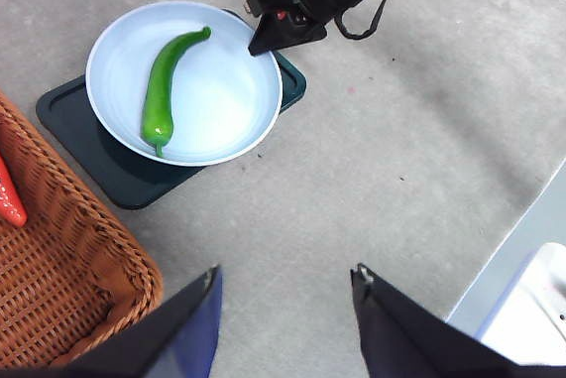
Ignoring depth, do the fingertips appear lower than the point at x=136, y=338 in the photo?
No
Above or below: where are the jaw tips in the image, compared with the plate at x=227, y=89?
Below
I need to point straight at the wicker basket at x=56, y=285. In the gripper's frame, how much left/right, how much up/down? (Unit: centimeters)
Left: 19.5 cm / down: 13.7 cm
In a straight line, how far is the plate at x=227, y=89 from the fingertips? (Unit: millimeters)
420 mm
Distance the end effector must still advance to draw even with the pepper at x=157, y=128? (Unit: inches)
12.7 in
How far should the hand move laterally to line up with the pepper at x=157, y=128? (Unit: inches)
Left: 5.1 in
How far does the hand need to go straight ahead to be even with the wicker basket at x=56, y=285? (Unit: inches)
8.4 in
